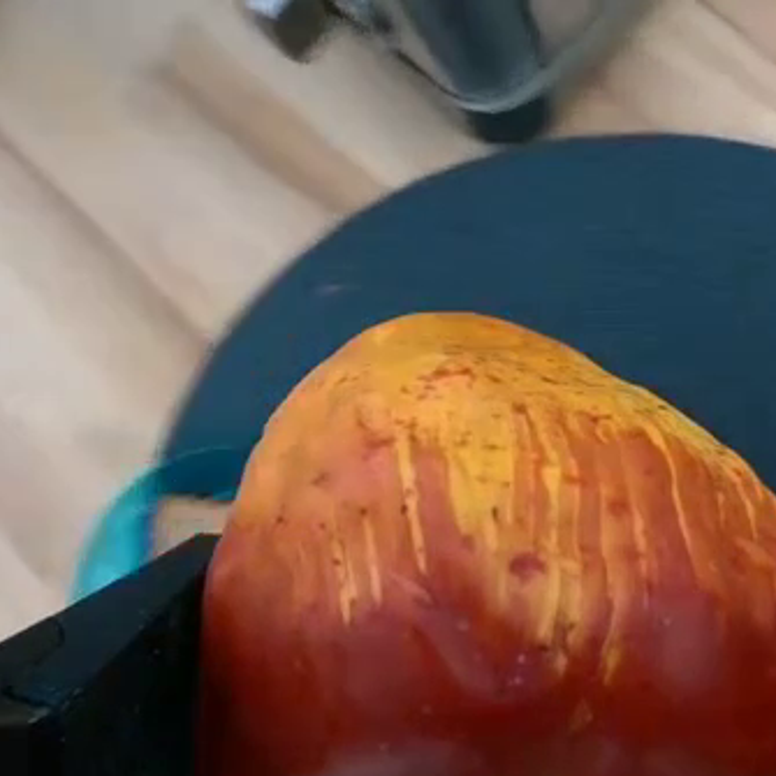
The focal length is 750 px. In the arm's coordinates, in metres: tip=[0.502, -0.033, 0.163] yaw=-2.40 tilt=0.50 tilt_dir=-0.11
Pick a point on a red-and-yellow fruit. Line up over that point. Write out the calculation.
Red-and-yellow fruit: pixel (503, 580)
Spot straight below the gripper: (500, 547)
Offset right in the image ≈ 0.011 m
Offset up in the image ≈ 0.003 m
Image right, in the arm's axes = (cos(yaw), sin(yaw)) = (cos(-2.40), sin(-2.40)) = (-0.737, -0.675)
Image up, in the arm's axes = (-sin(yaw), cos(yaw)) = (0.675, -0.737)
Move = offset right × image right + offset up × image up = 0.011 × (-0.737, -0.675) + 0.003 × (0.675, -0.737) = (-0.006, -0.010) m
New position = tip + move = (0.502, -0.033) + (-0.006, -0.010) = (0.496, -0.043) m
Distance to move = √((-0.006)² + (-0.010)²) = 0.012 m
Lined up already (within 0.02 m)? 0.012 < 0.02, so yes
